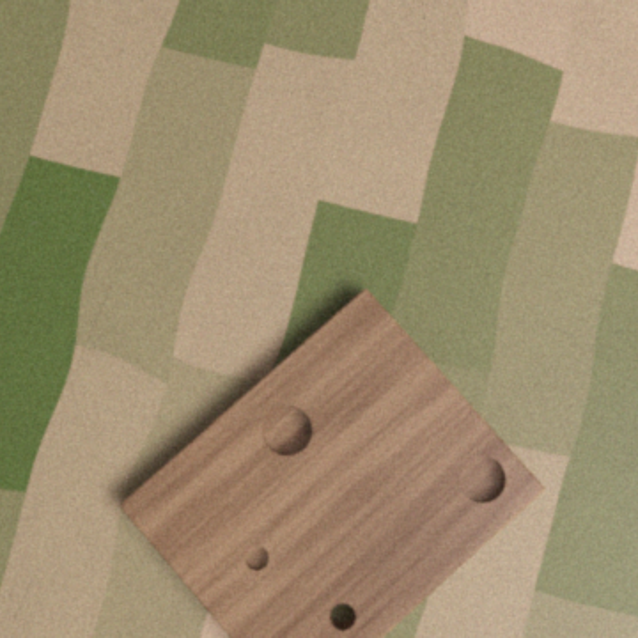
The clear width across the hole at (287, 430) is 1.5 cm.
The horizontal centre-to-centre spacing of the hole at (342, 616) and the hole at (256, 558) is 3.1 cm.
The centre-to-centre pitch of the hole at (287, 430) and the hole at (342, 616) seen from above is 5.8 cm.
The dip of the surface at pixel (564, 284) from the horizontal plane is 0°.
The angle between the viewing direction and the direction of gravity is 5°.
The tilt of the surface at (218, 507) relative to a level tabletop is 0°.
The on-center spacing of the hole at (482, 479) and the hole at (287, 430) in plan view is 6.1 cm.
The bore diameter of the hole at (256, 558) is 0.7 cm.
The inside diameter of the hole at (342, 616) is 0.8 cm.
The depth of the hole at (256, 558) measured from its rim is 0.3 cm.
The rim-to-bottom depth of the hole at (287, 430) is 0.5 cm.
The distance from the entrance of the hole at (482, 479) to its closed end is 0.4 cm.
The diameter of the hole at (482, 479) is 1.4 cm.
